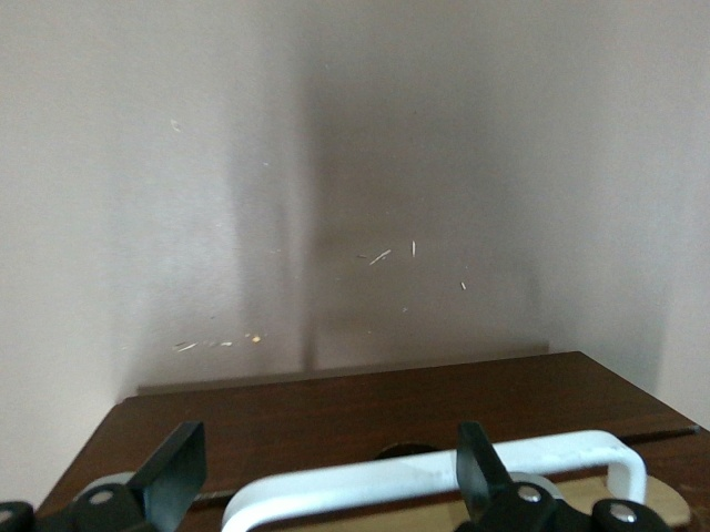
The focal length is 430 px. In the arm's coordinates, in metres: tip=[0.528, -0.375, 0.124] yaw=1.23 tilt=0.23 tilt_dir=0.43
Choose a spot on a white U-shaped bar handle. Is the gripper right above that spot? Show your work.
White U-shaped bar handle: at (300, 493)
Where the gripper would land: (310, 313)
Error right in the picture ≈ -0.013 m
Error up in the picture ≈ -0.021 m
Picture right, in the arm's axes = (cos(yaw), sin(yaw)) = (cos(1.23), sin(1.23)) = (0.334, 0.942)
Picture up, in the arm's axes = (-sin(yaw), cos(yaw)) = (-0.942, 0.334)
Move = error right × picture right + error up × picture up = -0.013 × (0.334, 0.942) + (-0.021) × (-0.942, 0.334) = (0.015, -0.019) m
Goal = tip + move = (0.528, -0.375) + (0.015, -0.019) = (0.543, -0.394) m
Length of the move = √(0.015² + (-0.019)²) = 0.024 m
Lined up (within 0.02 m)? 0.024 ≥ 0.02, so no
